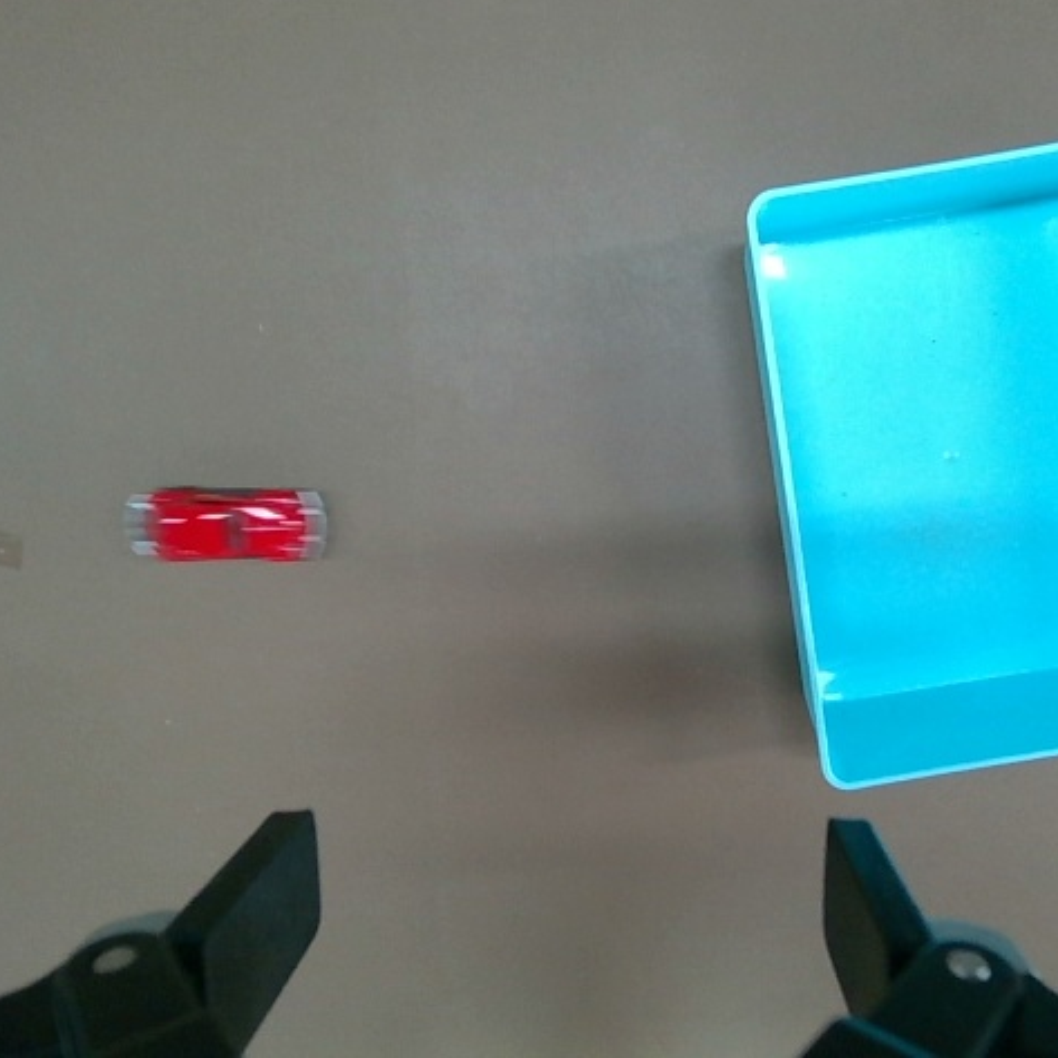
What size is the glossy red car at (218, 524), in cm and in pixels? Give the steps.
Real size ≈ 13.3 cm
Edges: (126, 524), (325, 524)
Size in the image = 325 − 126 = 199 px
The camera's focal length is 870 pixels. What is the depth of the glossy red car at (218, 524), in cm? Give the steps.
Depth = focal length × real size ÷ size in the image = 870 × 13.3 ÷ 199 = 58.1 cm
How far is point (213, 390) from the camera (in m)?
0.544
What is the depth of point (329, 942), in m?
0.600
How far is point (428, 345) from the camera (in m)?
0.538
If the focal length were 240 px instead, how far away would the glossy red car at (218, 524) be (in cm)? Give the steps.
Depth = focal length × real size ÷ size in the image = 240 × 13.3 ÷ 199 = 16.0 cm
